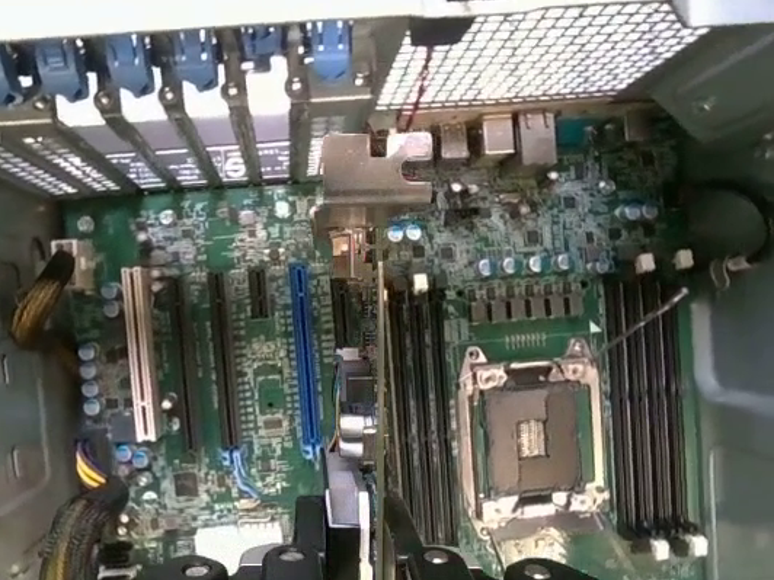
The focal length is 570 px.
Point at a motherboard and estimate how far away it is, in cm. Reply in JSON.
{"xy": [509, 284], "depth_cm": 29.7}
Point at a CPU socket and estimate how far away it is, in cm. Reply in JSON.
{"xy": [530, 415], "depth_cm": 29.8}
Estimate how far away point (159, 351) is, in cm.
29.2
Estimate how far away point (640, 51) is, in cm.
21.0
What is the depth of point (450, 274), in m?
0.30
